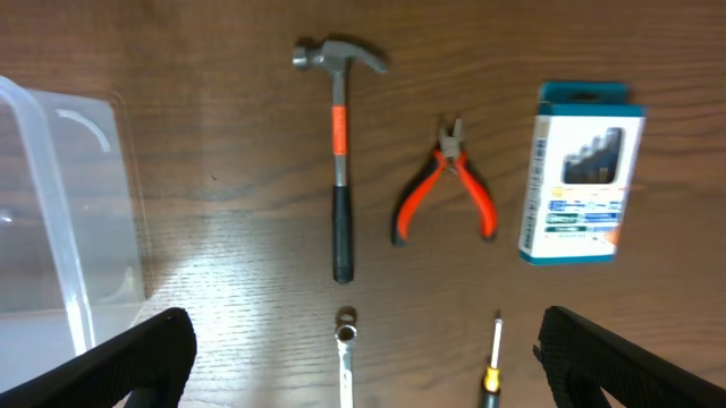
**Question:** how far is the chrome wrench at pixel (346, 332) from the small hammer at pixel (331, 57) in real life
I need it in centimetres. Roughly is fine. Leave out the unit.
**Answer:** 22

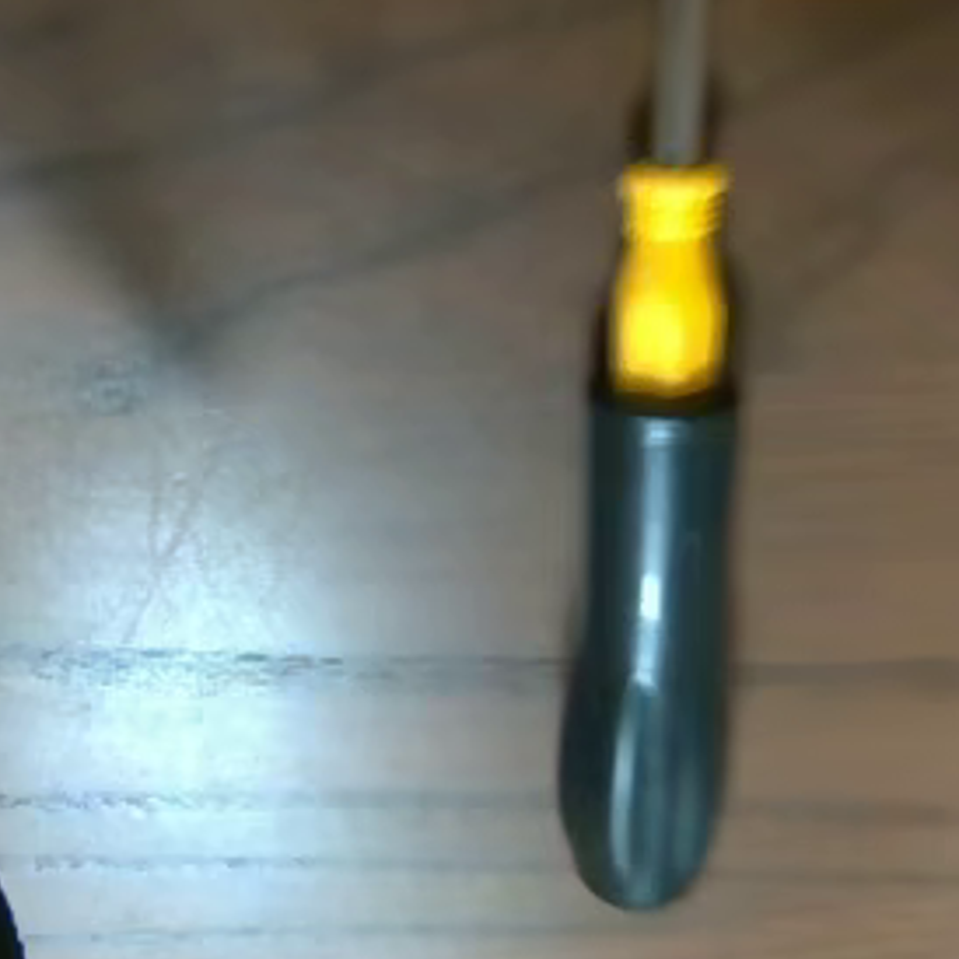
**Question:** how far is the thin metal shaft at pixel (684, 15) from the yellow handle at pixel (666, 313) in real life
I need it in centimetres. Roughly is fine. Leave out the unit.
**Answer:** 3

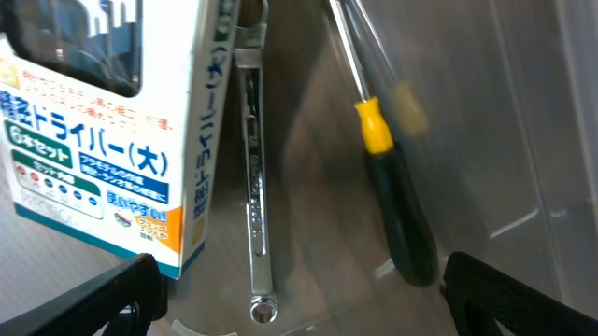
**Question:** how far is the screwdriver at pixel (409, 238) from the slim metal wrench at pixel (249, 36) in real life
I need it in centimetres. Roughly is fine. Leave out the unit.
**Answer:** 12

